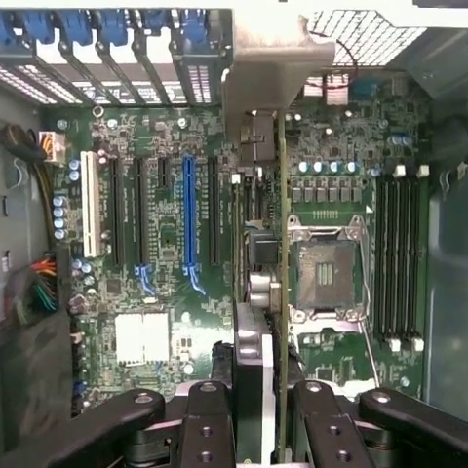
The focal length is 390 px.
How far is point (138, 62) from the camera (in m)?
0.227
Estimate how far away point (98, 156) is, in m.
0.320
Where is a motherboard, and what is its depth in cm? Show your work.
Location: (155, 219)
Opposite edges: (71, 251), (425, 239)
Apparent span = √((425 − 71)² + (251 − 239)²) = 354 px
Physical span ≈ 30.4 cm
Distance = focal length × physical span ÷ apparent span = 390 × 30.4 ÷ 354 = 33.5 cm
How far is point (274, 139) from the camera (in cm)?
12.4
